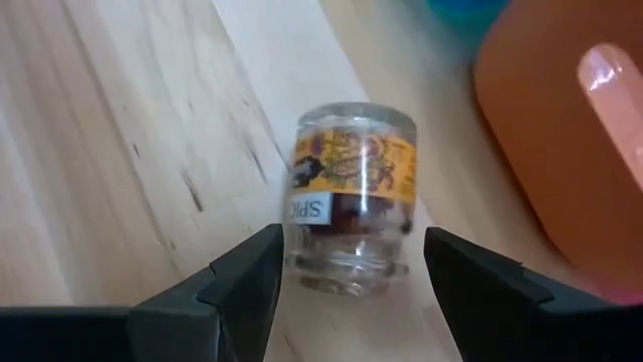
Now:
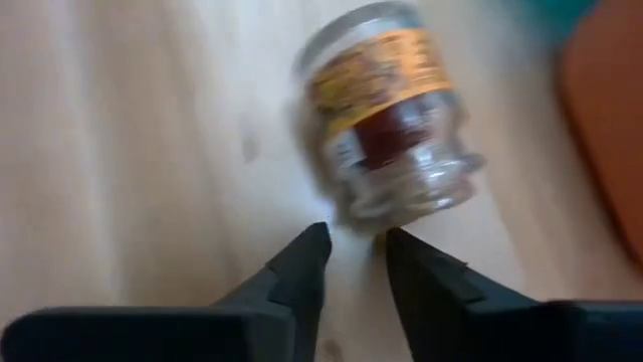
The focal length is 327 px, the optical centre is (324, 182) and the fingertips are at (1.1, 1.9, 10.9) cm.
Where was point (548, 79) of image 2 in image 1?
[462, 92]
